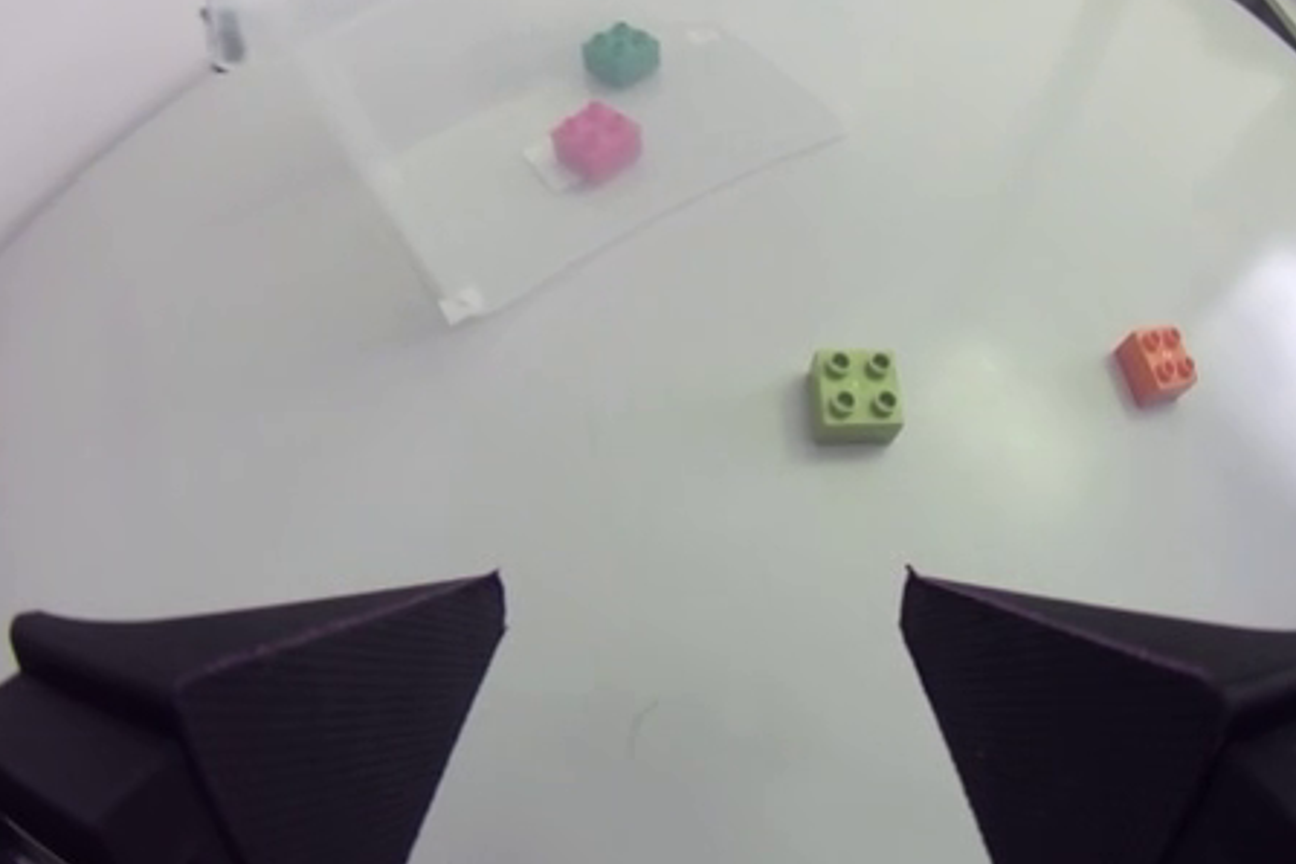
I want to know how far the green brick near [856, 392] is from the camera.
Roughly 24.0 centimetres
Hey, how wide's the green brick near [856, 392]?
Roughly 3.4 centimetres
